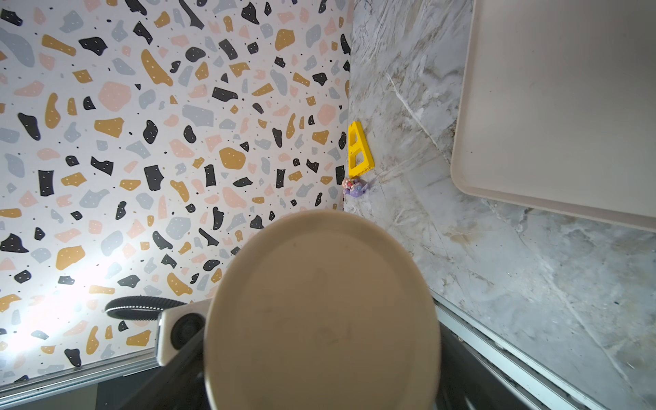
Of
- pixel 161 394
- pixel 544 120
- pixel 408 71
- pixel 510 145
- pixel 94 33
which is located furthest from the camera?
pixel 94 33

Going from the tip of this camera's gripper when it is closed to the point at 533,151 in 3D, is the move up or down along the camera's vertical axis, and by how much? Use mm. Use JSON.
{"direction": "up", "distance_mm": 104}

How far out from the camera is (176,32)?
0.519 m

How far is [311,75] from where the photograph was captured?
2.123 feet

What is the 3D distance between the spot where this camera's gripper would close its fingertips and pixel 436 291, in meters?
0.360

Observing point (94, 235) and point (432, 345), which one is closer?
point (432, 345)

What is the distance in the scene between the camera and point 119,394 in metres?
0.664

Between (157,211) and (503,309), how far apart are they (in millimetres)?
710

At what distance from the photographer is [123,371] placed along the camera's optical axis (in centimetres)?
58.5

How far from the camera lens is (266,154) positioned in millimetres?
647

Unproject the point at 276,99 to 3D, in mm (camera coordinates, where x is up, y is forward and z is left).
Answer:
(264, 627, 126)

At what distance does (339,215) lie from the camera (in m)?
0.086

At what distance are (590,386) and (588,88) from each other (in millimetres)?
268

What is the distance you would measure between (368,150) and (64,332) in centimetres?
81.7

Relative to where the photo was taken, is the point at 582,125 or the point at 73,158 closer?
the point at 582,125

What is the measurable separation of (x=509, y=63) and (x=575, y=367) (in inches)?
12.36

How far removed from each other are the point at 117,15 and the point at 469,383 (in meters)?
0.752

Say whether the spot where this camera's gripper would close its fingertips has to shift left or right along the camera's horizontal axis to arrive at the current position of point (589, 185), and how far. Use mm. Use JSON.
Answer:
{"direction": "right", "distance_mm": 251}

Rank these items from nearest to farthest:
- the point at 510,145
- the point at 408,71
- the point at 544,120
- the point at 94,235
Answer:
1. the point at 544,120
2. the point at 510,145
3. the point at 408,71
4. the point at 94,235

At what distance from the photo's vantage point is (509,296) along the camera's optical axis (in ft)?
0.936

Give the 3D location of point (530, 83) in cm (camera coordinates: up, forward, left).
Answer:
(12.4, 25.3, -22.9)

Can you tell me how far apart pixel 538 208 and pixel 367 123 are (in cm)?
37.2

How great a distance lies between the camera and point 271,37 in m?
0.591

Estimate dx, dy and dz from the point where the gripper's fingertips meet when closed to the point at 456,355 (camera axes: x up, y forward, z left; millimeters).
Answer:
(4, -19, -44)

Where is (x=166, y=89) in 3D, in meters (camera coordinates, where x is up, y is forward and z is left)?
(0.248, 0.533, 0.365)

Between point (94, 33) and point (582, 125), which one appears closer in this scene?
point (582, 125)

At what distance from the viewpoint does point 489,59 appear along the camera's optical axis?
0.951 ft
